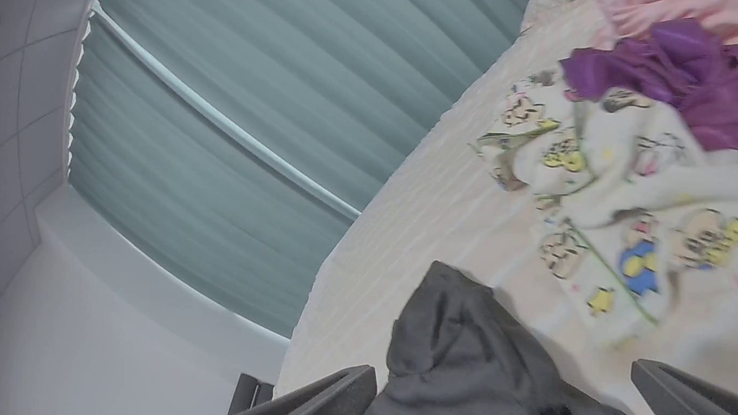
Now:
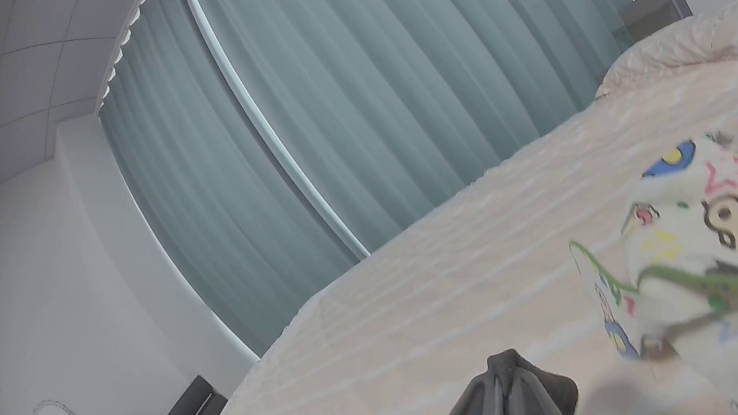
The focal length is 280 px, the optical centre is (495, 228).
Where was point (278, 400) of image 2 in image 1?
[329, 327]
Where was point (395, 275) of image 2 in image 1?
[390, 212]
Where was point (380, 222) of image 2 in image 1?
[363, 183]
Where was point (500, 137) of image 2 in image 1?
[449, 83]
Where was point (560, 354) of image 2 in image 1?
[483, 202]
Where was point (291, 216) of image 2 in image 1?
[283, 203]
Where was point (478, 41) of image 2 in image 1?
[409, 3]
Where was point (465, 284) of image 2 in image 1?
[438, 194]
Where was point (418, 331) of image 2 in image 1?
[415, 230]
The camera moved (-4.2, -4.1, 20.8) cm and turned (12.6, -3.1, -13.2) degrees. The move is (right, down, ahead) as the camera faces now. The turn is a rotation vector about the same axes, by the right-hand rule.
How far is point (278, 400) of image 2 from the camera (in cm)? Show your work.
Match in image 1: (329, 327)
Lens distortion: too large to triangulate
Depth ≈ 41.3 cm
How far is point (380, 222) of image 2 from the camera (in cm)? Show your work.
Match in image 1: (363, 183)
Lens distortion: too large to triangulate
Depth ≈ 136.2 cm
